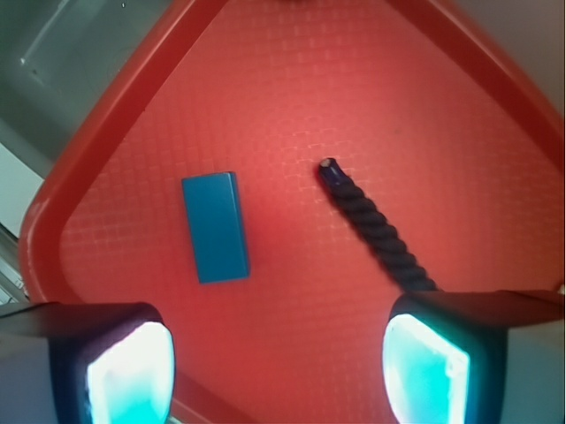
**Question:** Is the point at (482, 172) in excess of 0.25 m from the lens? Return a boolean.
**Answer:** False

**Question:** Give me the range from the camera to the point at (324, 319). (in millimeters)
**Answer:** ~199 mm.

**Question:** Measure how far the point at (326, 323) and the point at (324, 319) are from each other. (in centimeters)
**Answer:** ~0.4 cm.

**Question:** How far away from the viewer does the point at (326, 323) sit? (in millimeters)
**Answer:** ~199 mm.

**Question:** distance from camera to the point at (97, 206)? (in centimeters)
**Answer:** ~18.7 cm.

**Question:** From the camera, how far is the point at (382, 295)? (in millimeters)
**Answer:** ~199 mm.

